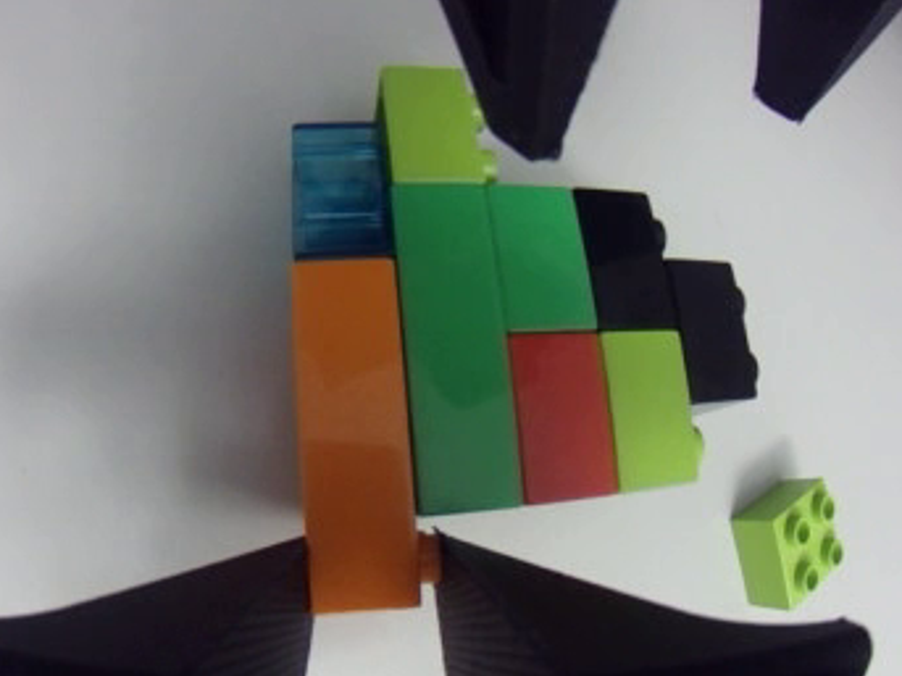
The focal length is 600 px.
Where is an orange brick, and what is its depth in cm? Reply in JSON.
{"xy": [345, 327], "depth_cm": 10.6}
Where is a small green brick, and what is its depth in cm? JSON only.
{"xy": [790, 545], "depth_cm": 14.3}
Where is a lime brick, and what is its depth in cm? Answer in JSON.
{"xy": [427, 106], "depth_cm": 11.7}
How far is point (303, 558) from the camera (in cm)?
9.7
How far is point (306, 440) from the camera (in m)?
0.102
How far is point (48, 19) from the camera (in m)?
0.133
